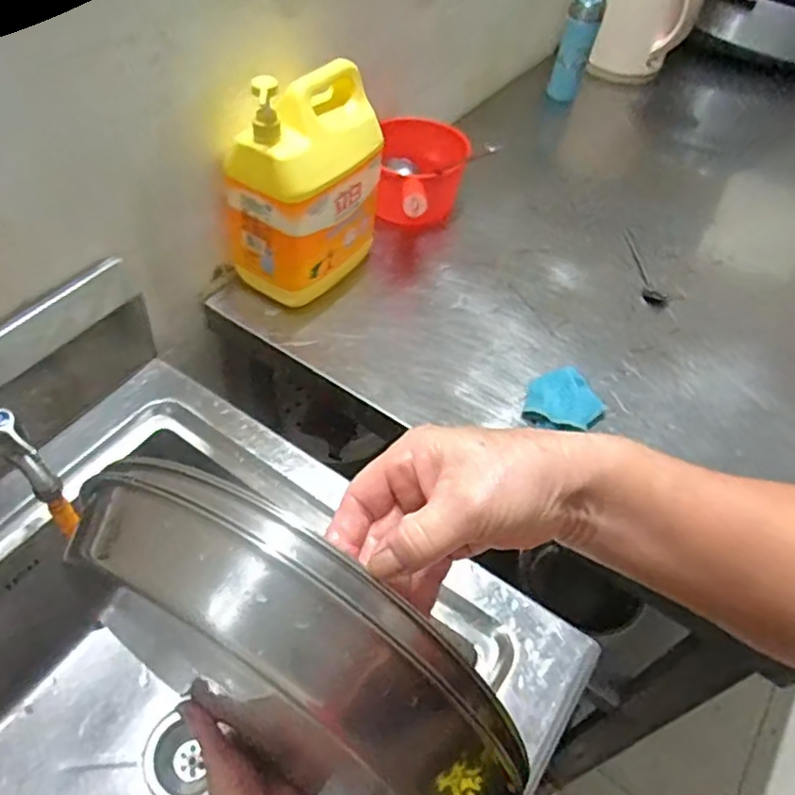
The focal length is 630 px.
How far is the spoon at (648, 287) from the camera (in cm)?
95.3
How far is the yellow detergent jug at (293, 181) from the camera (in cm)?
85.1
